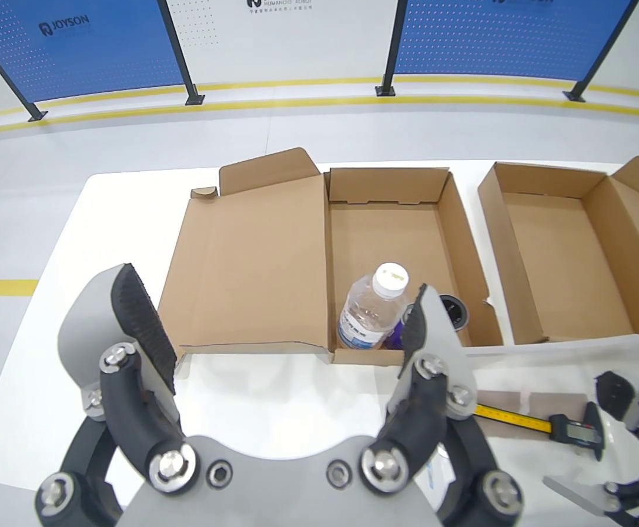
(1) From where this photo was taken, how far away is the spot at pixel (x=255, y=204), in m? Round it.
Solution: 0.50 m.
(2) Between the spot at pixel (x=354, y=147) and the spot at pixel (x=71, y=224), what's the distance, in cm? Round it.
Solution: 170 cm.
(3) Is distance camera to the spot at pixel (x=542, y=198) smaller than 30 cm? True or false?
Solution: False.
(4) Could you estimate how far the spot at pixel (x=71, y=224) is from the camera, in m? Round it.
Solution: 0.52 m.
